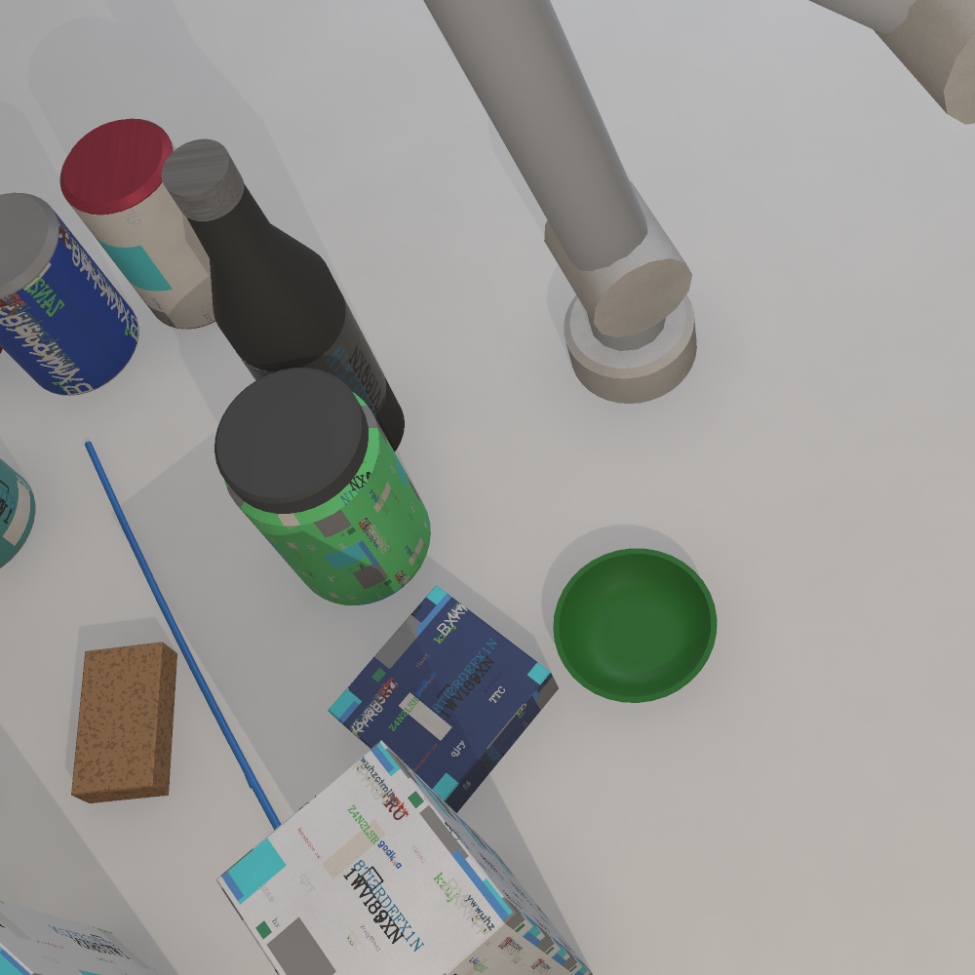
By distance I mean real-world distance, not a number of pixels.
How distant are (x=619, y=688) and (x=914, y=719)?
13.9 centimetres

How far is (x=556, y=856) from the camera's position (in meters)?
0.607

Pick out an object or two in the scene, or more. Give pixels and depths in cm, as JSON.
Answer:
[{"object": "can", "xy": [140, 218], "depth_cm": 69.5}, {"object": "box", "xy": [446, 696], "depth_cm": 62.3}]

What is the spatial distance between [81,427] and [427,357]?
0.712 feet

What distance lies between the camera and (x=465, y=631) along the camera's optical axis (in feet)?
2.087

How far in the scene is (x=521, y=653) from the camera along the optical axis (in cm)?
62.5

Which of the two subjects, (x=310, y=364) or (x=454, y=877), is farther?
(x=310, y=364)

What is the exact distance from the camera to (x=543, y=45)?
19.00 inches

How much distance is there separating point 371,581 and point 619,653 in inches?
5.18

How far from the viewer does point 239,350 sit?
0.615m

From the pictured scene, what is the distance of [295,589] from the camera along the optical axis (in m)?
0.697

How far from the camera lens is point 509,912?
40.4 cm

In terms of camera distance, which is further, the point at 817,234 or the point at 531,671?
the point at 817,234

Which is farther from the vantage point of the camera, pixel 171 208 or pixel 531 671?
pixel 171 208

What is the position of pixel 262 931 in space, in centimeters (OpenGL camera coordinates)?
(-7.4, -14.5, -41.7)

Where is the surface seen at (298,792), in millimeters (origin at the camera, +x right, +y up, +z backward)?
(-96, -154, -646)

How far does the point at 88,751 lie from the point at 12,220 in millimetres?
295

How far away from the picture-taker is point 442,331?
0.753m
